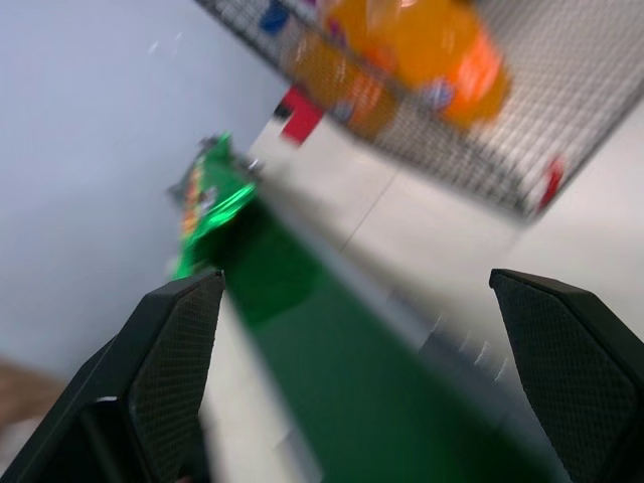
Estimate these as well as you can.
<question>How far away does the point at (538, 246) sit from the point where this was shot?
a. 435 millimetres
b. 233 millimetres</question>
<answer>b</answer>
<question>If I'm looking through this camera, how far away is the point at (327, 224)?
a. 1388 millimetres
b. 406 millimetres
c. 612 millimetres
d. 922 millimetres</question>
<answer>b</answer>
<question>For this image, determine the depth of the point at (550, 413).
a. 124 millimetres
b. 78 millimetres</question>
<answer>b</answer>
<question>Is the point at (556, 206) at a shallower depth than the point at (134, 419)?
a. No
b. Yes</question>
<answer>a</answer>
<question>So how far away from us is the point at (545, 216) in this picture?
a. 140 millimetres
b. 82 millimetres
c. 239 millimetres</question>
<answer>c</answer>
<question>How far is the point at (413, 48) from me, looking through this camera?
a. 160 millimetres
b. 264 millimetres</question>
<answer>b</answer>
